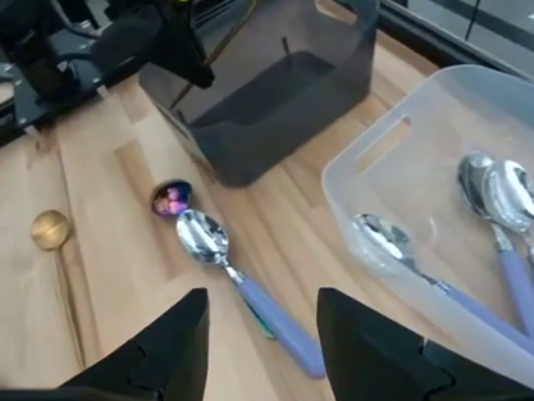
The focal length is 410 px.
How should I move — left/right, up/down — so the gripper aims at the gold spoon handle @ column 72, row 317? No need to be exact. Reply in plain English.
Needs 15 cm to the left and 14 cm down to point at the gold spoon handle @ column 72, row 317.
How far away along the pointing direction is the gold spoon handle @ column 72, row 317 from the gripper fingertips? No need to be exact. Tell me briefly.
Looks like 21 cm.
